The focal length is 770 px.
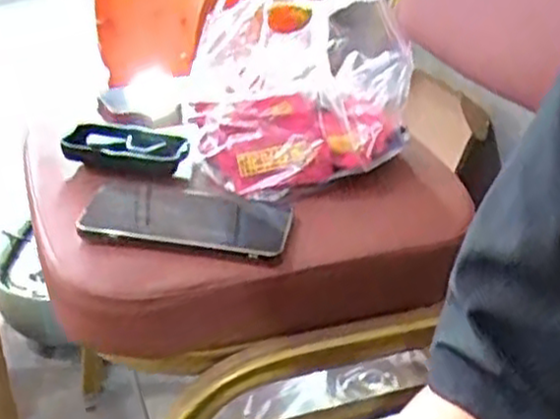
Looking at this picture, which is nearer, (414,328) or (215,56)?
(414,328)

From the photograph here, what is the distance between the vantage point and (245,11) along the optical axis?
2.412ft

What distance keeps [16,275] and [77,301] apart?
0.723m

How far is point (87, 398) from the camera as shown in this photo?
1.121 metres

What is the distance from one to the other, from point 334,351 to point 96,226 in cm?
21.4

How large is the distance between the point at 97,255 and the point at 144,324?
0.068 metres

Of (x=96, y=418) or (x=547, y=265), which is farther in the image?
(x=96, y=418)

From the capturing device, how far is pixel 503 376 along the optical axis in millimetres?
362

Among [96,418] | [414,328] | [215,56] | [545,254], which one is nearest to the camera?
[545,254]

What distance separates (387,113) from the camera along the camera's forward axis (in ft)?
2.292

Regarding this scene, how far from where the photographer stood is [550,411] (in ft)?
1.153

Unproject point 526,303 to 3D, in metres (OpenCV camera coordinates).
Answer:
(0.112, 0.043, 0.348)

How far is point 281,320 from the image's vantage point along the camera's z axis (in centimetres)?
60.3

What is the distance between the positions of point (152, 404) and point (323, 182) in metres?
0.609

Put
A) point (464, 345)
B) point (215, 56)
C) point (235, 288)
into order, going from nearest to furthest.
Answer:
1. point (464, 345)
2. point (235, 288)
3. point (215, 56)

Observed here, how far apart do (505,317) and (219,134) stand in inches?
15.99

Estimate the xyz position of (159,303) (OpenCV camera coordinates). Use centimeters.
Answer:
(-8.9, 6.9, 57.2)

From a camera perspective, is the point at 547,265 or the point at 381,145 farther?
the point at 381,145

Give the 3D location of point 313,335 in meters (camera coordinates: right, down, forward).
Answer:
(0.027, 0.101, 0.617)

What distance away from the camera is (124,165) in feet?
2.243

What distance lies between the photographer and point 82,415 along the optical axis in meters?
1.130

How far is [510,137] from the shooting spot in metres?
1.199
